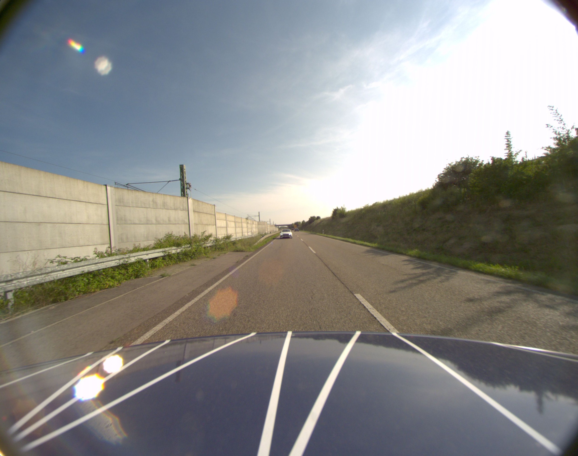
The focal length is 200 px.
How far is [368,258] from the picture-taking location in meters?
9.21

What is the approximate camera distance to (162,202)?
1326cm

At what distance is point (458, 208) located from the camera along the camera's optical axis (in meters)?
13.0

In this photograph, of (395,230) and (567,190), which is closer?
(567,190)

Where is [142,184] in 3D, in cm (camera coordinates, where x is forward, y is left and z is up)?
(1795, 1306, 410)

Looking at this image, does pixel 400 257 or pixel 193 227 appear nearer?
pixel 400 257

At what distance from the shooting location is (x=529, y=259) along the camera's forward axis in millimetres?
6884

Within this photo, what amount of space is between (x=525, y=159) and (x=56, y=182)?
858 inches

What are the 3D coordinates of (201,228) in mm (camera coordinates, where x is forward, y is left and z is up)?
(16873, 7352, 124)

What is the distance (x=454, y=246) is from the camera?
10.2 m

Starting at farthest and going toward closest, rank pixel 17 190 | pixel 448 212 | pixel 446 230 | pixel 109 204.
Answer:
pixel 448 212 > pixel 446 230 > pixel 109 204 > pixel 17 190

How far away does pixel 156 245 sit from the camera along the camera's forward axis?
10.3m

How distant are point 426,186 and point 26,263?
28010mm

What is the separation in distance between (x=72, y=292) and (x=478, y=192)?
19098 mm

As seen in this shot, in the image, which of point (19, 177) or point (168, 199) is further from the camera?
point (168, 199)

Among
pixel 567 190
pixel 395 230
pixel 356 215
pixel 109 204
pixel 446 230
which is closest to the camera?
pixel 567 190

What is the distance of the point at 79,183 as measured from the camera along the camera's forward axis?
913cm

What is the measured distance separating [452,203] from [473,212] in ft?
7.80

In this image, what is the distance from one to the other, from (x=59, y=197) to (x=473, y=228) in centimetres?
1906

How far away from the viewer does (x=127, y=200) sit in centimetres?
1138

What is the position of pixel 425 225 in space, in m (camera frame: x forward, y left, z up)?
(14.42, -9.60, 0.35)

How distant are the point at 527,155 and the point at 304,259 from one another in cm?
1353

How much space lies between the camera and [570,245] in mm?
6371
